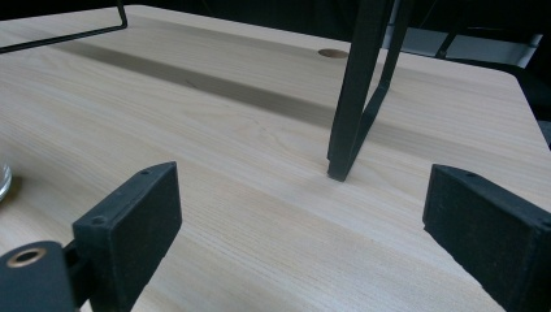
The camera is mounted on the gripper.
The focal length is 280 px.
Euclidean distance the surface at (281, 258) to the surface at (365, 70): 4.5 cm
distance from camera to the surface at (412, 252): 6.4 cm
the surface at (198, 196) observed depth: 7.5 cm
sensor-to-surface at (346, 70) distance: 6.4 cm
